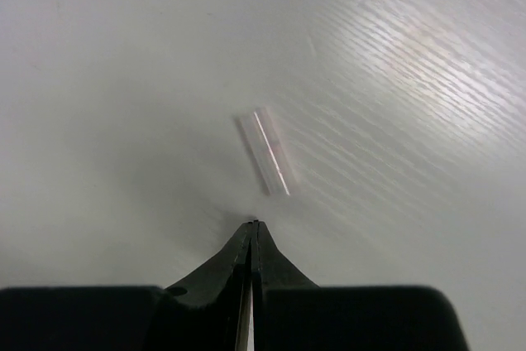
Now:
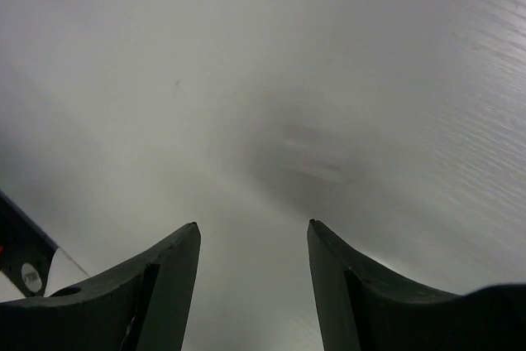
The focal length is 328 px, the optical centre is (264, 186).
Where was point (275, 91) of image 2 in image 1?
[215, 16]
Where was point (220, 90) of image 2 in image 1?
[131, 7]
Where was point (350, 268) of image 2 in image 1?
on the gripper
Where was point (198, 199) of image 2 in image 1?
[94, 164]
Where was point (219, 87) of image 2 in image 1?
[129, 2]
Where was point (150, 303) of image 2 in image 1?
on the gripper
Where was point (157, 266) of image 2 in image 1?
on the gripper
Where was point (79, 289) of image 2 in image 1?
on the gripper
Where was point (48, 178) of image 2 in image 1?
out of view
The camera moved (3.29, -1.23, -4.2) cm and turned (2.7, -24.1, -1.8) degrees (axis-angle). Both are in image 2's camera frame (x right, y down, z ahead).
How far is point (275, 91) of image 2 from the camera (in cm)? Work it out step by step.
In image 1: (215, 16)
Lens distortion: small
With the camera's turn undone = (215, 16) rotated by (-2.7, 24.1, 1.8) degrees = (360, 31)
Disparity in x = 360 - 275 = 85 px
Pixels from centre = 360 - 264 = 96 px
Depth = (focal length × move right - pixels from centre × move ahead) / disparity = (328 × 3.29 - 96 × (-4.2)) / 85 = (1079.12 - (-403.2)) / 85 = 1482.32 / 85 = 17.4 cm
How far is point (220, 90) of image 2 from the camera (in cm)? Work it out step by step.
In image 1: (131, 7)
Lens distortion: small
With the camera's turn undone = (131, 7) rotated by (-2.7, 24.1, 1.8) degrees = (282, 36)
Disparity in x = 282 - 220 = 62 px
Pixels from centre = 282 - 264 = 18 px
Depth = (focal length × move right - pixels from centre × move ahead) / disparity = (328 × 3.29 - 18 × (-4.2)) / 62 = (1079.12 - (-75.6)) / 62 = 1154.72 / 62 = 18.6 cm
